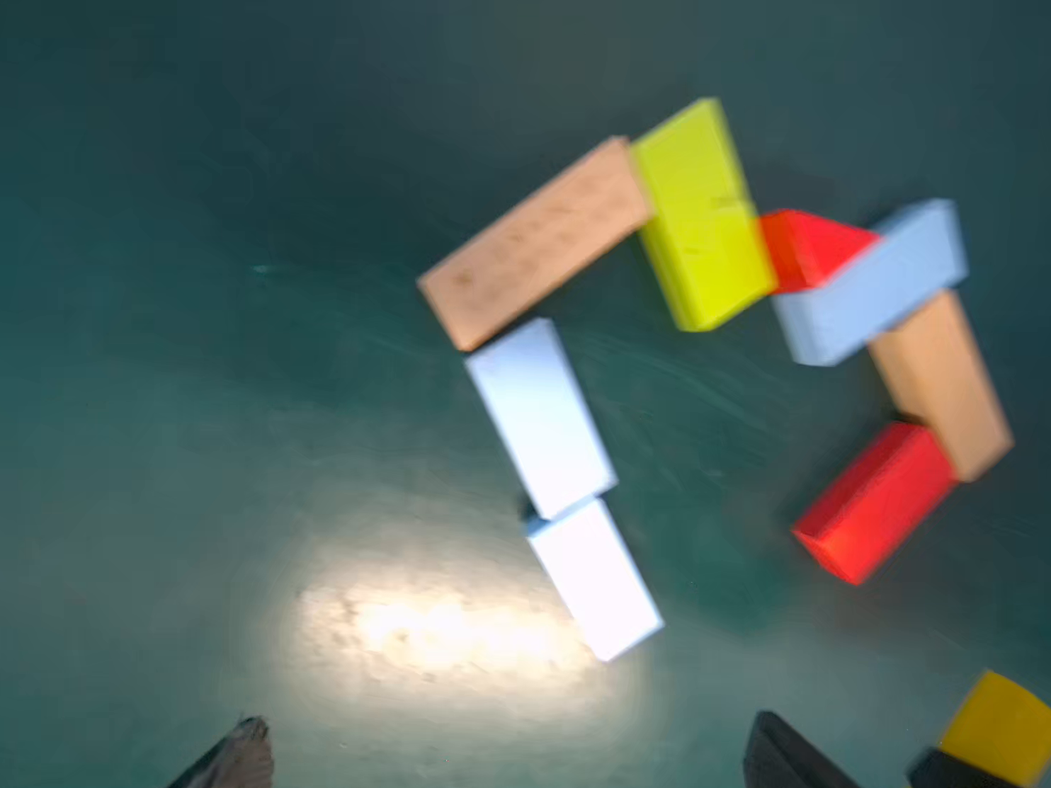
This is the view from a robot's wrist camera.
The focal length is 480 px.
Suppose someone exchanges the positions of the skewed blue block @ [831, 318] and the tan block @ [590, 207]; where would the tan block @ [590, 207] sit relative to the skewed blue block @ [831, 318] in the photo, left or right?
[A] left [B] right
[B]

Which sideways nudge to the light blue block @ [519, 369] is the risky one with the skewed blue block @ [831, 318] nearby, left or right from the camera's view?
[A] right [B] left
[A]

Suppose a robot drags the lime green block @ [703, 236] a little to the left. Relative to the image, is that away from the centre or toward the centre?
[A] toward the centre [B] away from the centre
[A]

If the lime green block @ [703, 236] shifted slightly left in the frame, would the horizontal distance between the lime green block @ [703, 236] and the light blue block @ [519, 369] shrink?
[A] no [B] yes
[B]

